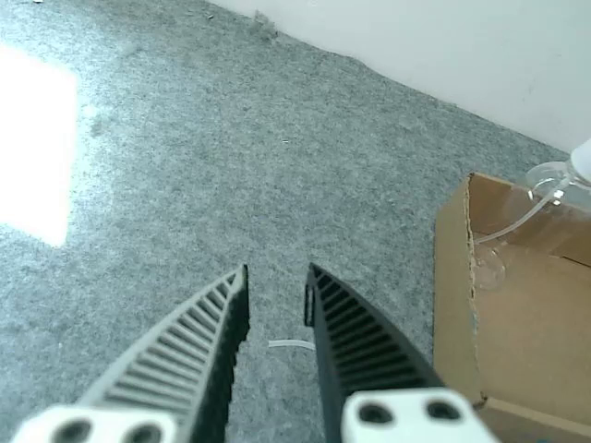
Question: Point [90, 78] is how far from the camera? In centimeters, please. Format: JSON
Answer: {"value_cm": 36.3}

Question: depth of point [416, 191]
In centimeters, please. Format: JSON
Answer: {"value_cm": 35.3}

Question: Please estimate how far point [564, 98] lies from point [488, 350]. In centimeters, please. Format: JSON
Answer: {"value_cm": 32.2}

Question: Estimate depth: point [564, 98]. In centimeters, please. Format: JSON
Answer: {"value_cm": 45.3}

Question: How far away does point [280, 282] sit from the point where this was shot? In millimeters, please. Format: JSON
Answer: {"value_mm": 289}

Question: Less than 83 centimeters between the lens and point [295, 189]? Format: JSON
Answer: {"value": true}

